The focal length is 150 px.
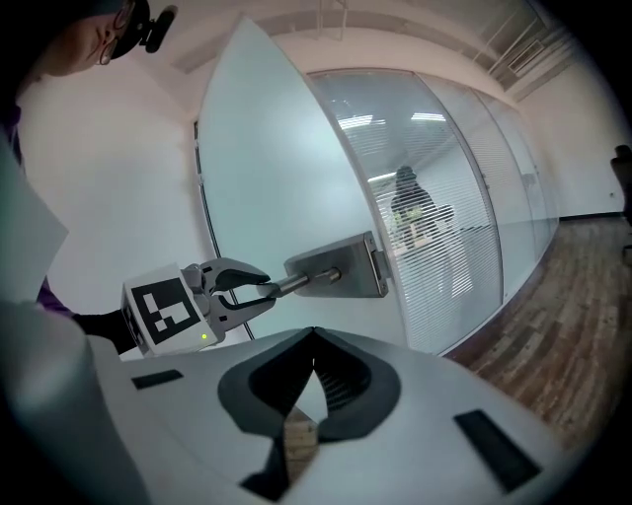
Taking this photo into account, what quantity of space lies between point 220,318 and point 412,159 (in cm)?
113.8

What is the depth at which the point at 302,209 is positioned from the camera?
76.1 centimetres

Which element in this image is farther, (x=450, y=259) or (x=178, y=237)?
(x=450, y=259)

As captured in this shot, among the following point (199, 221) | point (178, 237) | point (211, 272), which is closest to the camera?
point (211, 272)

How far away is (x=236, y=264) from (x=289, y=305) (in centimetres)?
63.6

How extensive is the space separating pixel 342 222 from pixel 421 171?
0.624 meters

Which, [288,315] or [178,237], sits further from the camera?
[288,315]

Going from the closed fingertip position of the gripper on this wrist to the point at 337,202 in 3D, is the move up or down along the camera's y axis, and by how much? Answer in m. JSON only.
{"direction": "up", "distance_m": 0.319}

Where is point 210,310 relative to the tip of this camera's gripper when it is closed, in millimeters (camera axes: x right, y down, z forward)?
(-115, 13, 40)

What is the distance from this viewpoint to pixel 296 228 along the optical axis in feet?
2.502

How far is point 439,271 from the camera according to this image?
75.0 cm

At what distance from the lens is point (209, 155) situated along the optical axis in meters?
0.753

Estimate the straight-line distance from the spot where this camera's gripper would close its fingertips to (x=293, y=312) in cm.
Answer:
73.8

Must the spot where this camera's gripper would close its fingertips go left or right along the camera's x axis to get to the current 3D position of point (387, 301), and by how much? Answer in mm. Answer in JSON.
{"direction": "right", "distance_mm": 414}

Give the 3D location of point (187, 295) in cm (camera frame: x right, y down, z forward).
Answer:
(-12.2, 4.0, 11.3)

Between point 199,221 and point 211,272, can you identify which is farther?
point 199,221

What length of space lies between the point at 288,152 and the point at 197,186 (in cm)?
60.1

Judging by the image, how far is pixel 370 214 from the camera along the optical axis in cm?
74.9

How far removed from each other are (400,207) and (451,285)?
60.8cm

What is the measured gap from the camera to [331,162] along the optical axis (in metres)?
0.751

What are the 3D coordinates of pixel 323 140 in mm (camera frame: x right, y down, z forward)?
(43, -662, 753)

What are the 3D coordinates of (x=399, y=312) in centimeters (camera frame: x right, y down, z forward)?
(48.0, 34.0, 76.1)

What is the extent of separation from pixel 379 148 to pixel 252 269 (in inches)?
37.64

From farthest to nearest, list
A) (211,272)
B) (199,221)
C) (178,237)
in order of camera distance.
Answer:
1. (199,221)
2. (178,237)
3. (211,272)

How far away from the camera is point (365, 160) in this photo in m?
0.736

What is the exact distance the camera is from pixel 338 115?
0.731 meters

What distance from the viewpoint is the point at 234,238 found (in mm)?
764
